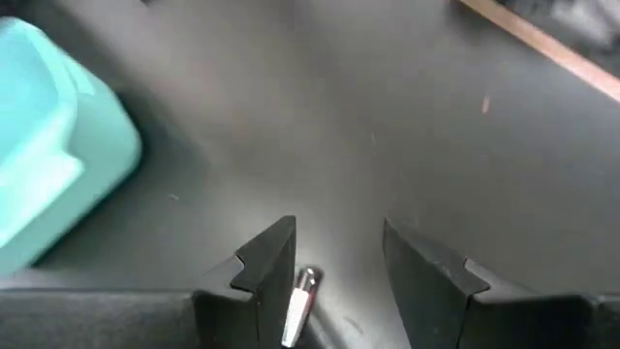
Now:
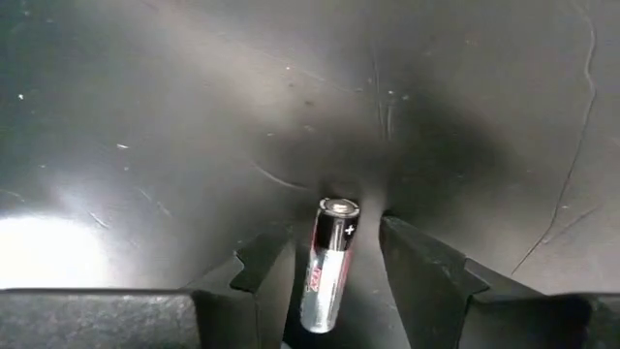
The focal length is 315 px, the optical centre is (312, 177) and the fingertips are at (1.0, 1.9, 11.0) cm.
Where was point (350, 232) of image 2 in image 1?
[313, 283]
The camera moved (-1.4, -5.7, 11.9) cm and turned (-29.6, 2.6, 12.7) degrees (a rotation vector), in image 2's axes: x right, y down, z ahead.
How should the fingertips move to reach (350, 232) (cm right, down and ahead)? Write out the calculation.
Same point in image 1: (313, 283)
Lens distortion: small
With the camera's turn undone = (313, 283) rotated by (29.6, -2.6, -12.7) degrees = (303, 116)
Parallax in y = 116 - 232 = -116 px
Pixels from centre = 116 - 177 = -61 px
Depth = (focal length × move down - pixels from centre × move ahead) / parallax = (315 × (-5.7) - (-61) × 11.9) / (-116) = (-1795.5 - (-725.9)) / (-116) = -1069.6 / (-116) = 9.2 cm
Right of the camera = (x - centre x) × depth / focal length = (350 - 312) × 9.2 / 315 = 1.1 cm
Down from the camera = (y - centre y) × depth / focal length = (232 - 177) × 9.2 / 315 = 1.6 cm
From the fingertips = (right, down, depth) - fingertips = (1.1, 1.6, 9.2) - (1.0, 1.9, 11.0) = (0.1, -0.3, -1.8) cm
If I closed now, would that point be between the fingertips? yes
